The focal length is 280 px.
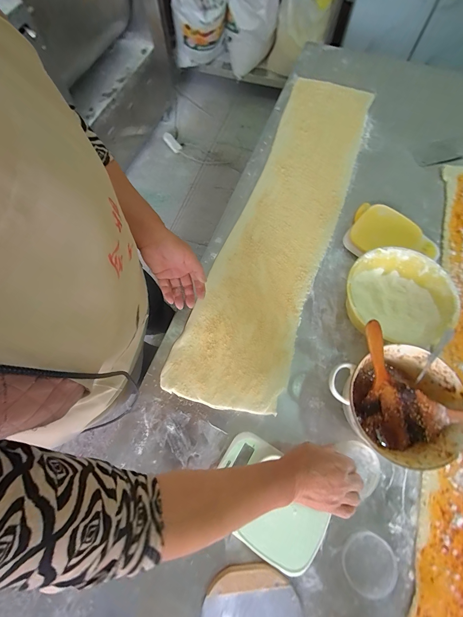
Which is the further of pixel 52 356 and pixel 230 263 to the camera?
pixel 230 263

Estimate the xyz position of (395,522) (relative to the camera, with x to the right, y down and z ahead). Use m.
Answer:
(0.281, 0.368, 0.485)

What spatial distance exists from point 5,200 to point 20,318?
0.074m

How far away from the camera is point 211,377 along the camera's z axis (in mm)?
564

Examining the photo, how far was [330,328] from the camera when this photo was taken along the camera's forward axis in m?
0.612

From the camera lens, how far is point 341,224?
0.712m

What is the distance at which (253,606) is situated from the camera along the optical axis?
44.4 centimetres

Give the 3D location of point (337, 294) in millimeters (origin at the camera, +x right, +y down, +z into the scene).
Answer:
(240, -32, 639)

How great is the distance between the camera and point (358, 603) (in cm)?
44.9

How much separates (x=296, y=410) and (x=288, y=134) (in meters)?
0.741

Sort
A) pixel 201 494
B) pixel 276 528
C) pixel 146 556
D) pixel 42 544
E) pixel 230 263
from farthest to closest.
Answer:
pixel 230 263, pixel 276 528, pixel 201 494, pixel 146 556, pixel 42 544

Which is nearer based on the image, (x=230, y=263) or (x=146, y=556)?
(x=146, y=556)

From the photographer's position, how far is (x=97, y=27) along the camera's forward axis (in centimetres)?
135.4

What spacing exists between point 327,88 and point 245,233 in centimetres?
59.3

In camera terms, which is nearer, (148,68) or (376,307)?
(376,307)

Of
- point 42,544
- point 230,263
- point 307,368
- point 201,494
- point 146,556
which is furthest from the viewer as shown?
point 230,263

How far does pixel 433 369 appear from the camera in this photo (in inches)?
19.94

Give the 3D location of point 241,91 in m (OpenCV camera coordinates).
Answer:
(0.063, -1.443, 1.878)

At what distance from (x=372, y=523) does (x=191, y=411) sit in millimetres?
367

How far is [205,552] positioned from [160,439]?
0.196 metres

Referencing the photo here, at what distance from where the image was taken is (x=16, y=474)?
19.3 cm

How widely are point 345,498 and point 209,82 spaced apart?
93.46 inches

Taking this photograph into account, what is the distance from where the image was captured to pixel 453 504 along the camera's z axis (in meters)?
0.485
